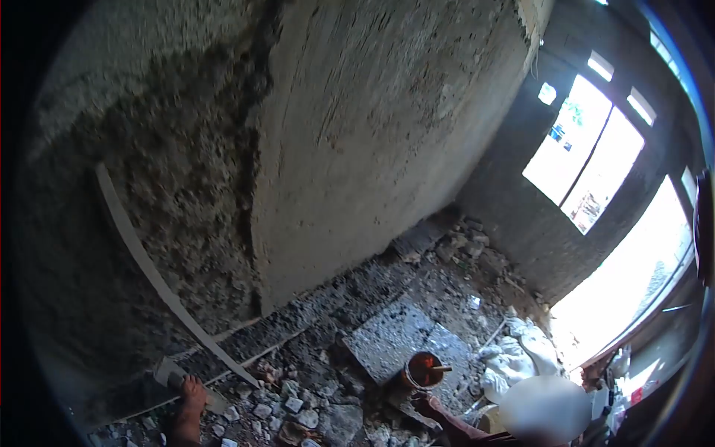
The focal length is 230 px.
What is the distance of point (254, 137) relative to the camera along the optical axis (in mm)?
411

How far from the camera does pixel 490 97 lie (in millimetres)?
1164

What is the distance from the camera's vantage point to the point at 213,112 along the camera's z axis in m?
0.312

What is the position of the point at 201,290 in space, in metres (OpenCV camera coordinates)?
(-0.538, 0.212, 0.604)

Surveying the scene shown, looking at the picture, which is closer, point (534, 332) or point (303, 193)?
point (303, 193)

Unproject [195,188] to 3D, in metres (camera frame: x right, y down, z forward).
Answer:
(-0.353, -0.082, 0.384)

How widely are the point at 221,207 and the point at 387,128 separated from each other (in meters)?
0.553

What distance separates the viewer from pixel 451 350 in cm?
141.2

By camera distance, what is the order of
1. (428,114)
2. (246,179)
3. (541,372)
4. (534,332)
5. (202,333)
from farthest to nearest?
(534,332) → (541,372) → (428,114) → (202,333) → (246,179)

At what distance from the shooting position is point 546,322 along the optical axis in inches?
76.33

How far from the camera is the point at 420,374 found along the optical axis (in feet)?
3.523

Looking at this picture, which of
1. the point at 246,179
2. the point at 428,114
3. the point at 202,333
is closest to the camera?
the point at 246,179

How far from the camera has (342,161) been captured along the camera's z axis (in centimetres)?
66.8

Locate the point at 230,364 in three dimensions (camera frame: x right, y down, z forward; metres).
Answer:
(-0.527, 0.544, 0.676)

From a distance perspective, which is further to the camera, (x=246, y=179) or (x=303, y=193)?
(x=303, y=193)

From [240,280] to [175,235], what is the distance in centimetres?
34.9

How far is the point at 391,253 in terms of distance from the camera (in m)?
1.804

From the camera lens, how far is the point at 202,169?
0.367 meters

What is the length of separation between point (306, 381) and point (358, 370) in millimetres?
321

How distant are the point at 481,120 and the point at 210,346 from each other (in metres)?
1.924

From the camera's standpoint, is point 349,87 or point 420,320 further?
point 420,320

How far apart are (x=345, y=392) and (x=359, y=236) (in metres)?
0.908

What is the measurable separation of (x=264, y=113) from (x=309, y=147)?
6.79 inches
